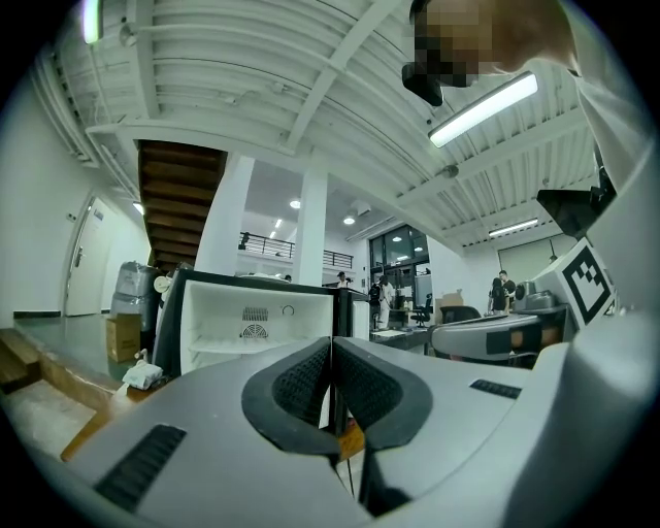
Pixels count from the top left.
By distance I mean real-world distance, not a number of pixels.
Operator: what is distance between the spot at pixel (193, 209) and the spot at pixel (377, 204)
Robot: Approximately 2.76m
Operator: How distant is the spot at pixel (204, 152) from the spot at pixel (350, 168)?
Robot: Approximately 1.87m
Operator: Distance from the white column at (308, 222) to the spot at pixel (301, 156)?
Robot: Approximately 0.87m
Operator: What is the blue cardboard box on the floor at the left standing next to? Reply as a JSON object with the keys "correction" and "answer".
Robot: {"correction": "The cardboard box on the left is brown, not blue.", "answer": "It stands next to a dark object with clear plastic wrapping on it."}
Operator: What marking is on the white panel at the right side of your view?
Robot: It has a black square marker with a blocky white pattern inside.
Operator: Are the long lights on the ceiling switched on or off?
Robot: Switched on
